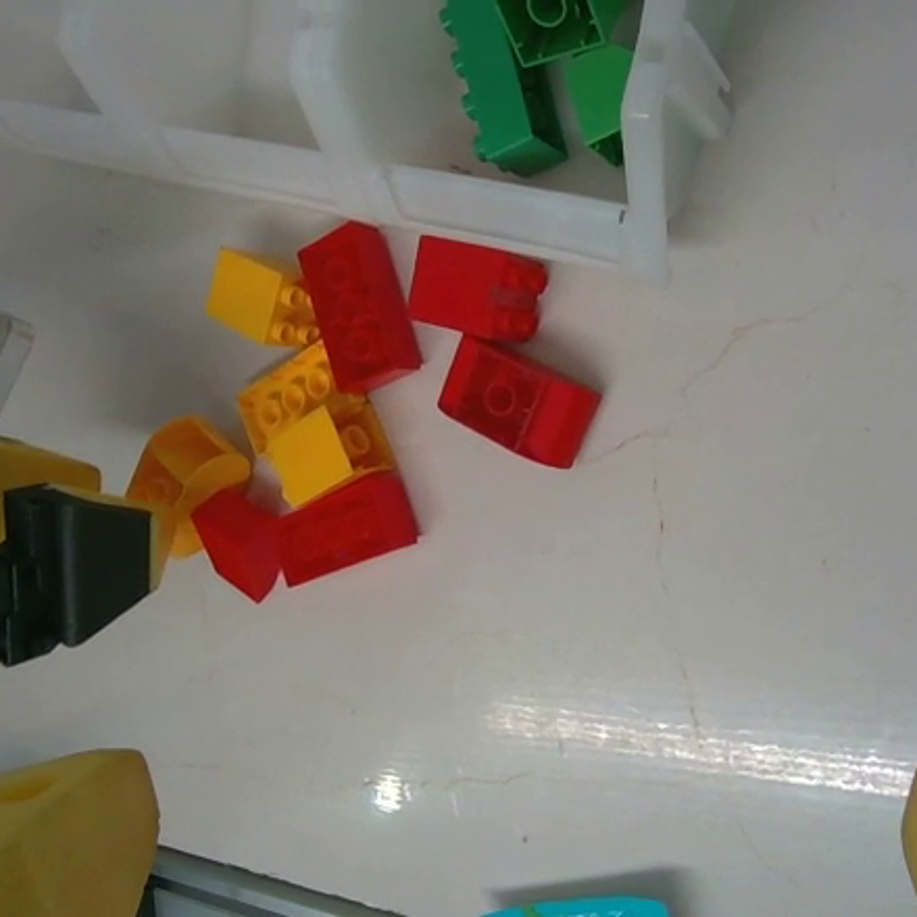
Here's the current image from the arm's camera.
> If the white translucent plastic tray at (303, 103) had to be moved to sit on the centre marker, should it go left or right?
right
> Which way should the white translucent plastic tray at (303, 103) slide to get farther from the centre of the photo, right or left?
left
